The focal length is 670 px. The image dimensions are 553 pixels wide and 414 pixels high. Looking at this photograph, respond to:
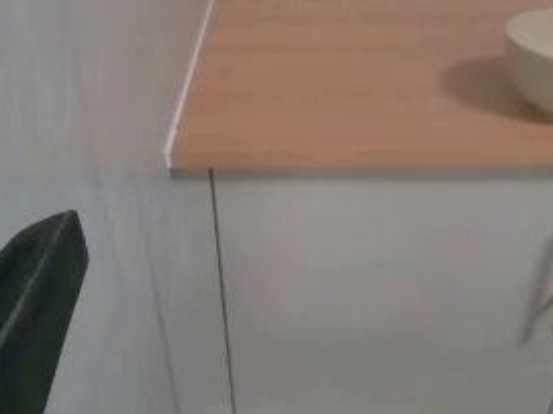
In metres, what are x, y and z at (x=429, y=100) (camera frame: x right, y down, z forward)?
(0.151, -0.103, 0.666)

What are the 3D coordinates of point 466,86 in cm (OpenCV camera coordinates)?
(19.3, -12.1, 68.8)

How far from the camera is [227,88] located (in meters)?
0.677

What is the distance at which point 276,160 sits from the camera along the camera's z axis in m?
0.592

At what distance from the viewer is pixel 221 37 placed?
0.772 m

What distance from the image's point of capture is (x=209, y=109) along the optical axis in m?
0.651

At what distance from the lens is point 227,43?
763 millimetres

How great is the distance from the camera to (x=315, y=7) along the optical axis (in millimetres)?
846

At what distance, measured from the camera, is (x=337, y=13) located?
83.7 cm

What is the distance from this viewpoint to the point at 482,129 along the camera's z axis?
2.066ft

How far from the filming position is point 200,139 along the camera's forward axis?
615 millimetres
